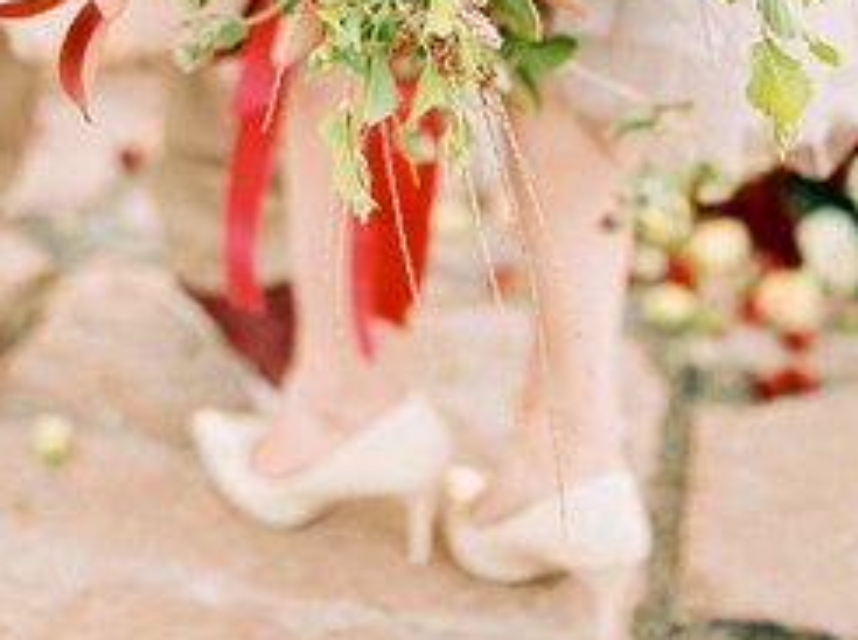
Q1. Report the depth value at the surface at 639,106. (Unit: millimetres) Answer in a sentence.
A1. The surface at 639,106 has a depth from the camera of 2343mm.

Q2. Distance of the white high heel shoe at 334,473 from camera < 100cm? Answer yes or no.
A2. No

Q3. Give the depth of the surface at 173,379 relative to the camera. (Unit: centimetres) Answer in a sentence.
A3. The estimated depth of the surface at 173,379 from the camera is 280.8cm.

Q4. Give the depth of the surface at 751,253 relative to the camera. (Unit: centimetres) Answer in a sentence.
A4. The estimated depth of the surface at 751,253 from the camera is 304.3cm.

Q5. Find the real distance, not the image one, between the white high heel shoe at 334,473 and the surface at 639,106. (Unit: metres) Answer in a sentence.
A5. The straight-line distance between the white high heel shoe at 334,473 and the surface at 639,106 is 0.440m.

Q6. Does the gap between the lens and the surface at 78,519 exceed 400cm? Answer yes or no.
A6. No

